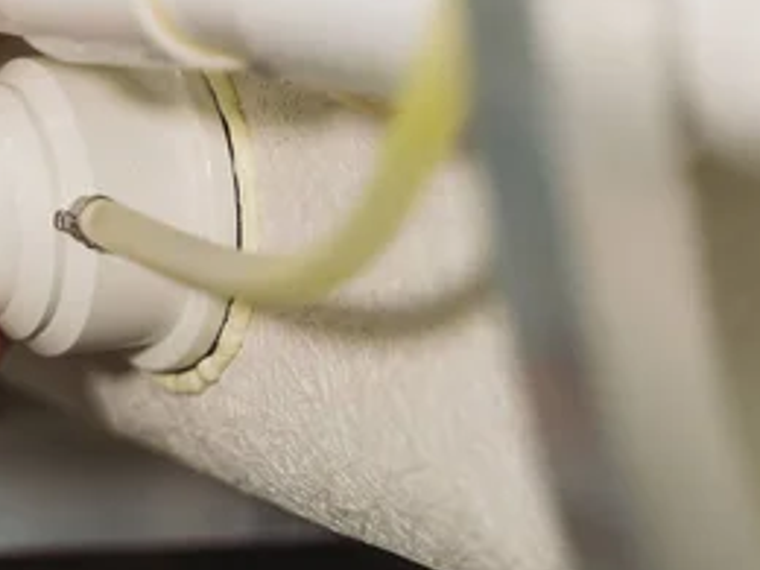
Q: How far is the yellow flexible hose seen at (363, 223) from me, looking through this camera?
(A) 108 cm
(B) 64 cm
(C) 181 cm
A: (A) 108 cm
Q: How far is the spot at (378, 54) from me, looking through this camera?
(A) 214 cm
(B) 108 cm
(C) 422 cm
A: (B) 108 cm
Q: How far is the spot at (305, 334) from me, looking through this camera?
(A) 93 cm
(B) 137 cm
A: (B) 137 cm
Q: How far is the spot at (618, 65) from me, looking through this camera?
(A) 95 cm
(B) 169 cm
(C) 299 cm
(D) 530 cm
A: (A) 95 cm
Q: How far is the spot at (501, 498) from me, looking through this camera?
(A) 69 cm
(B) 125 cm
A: (B) 125 cm
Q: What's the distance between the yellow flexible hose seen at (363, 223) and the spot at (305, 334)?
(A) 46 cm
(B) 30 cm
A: (B) 30 cm
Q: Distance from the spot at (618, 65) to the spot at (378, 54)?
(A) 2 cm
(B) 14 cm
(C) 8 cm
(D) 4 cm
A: (B) 14 cm
